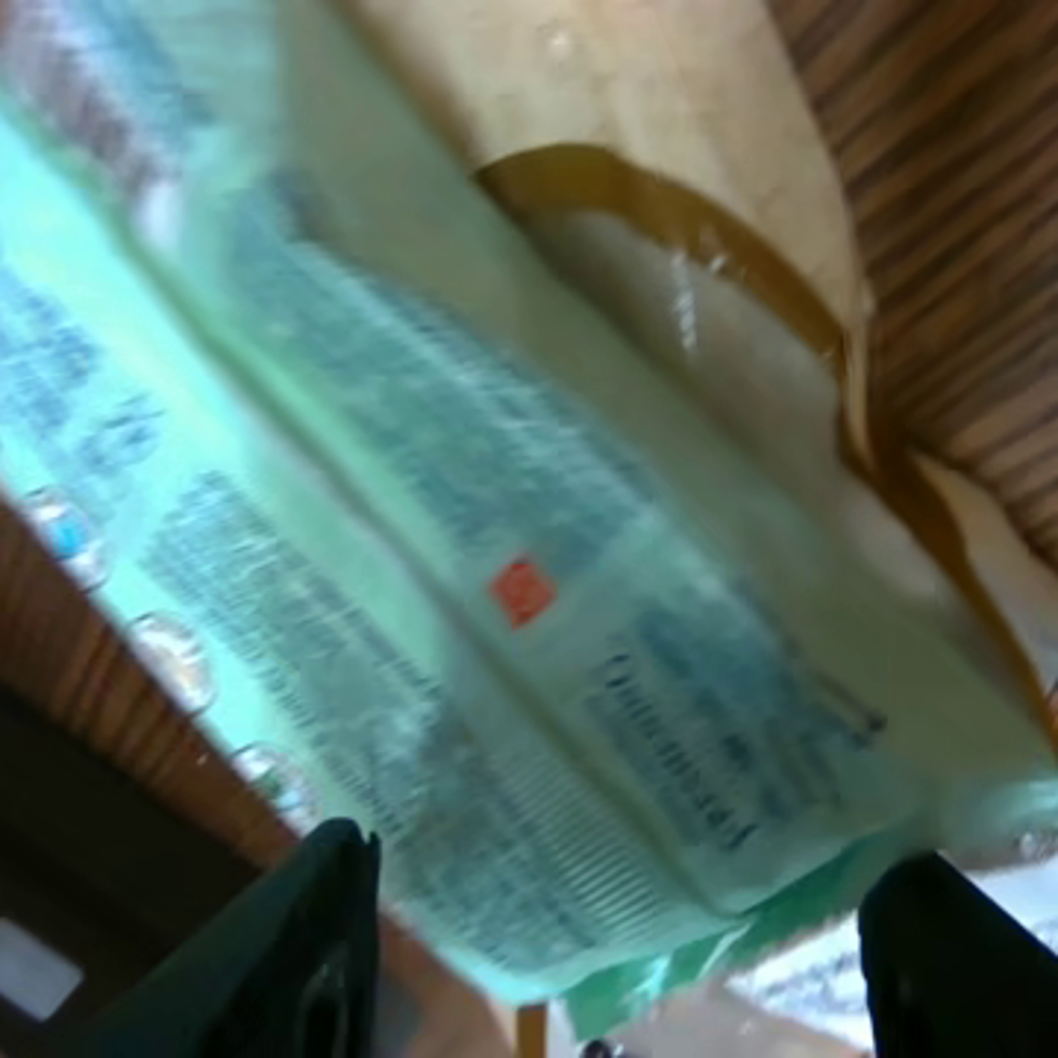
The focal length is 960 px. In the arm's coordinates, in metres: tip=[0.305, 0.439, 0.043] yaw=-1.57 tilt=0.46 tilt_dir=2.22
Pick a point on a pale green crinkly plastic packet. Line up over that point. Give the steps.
Pale green crinkly plastic packet: at (518, 636)
Spot straight below the gripper: (641, 875)
Gap right in the image ≈ -0.017 m
Gap up in the image ≈ 0.020 m
Image right, in the arm's axes = (cos(yaw), sin(yaw)) = (cos(-1.57), sin(-1.57)) = (0.001, -1.000)
Image up, in the arm's axes = (-sin(yaw), cos(yaw)) = (1.000, 0.001)
Move = gap right × image right + gap up × image up = -0.017 × (0.001, -1.000) + 0.020 × (1.000, 0.001) = (0.020, 0.017) m
Goal = tip + move = (0.305, 0.439) + (0.020, 0.017) = (0.325, 0.456) m
Distance to move = √(0.020² + 0.017²) = 0.026 m
Lined up to begin with (within 0.02 m)? 0.026 ≥ 0.02, so no
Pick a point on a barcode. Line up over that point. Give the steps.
Barcode: at (42, 54)
Spot straight below the gripper: (641, 875)
Gap right in the image ≈ -0.070 m
Gap up in the image ≈ 0.065 m
Image right, in the arm's axes = (cos(yaw), sin(yaw)) = (cos(-1.57), sin(-1.57)) = (0.001, -1.000)
Image up, in the arm's axes = (-sin(yaw), cos(yaw)) = (1.000, 0.001)
Move = gap right × image right + gap up × image up = -0.070 × (0.001, -1.000) + 0.065 × (1.000, 0.001) = (0.065, 0.070) m
Goal = tip + move = (0.305, 0.439) + (0.065, 0.070) = (0.370, 0.509) m
Distance to move = √(0.065² + 0.070²) = 0.096 m
Lined up to begin with (within 0.02 m)? 0.096 ≥ 0.02, so no
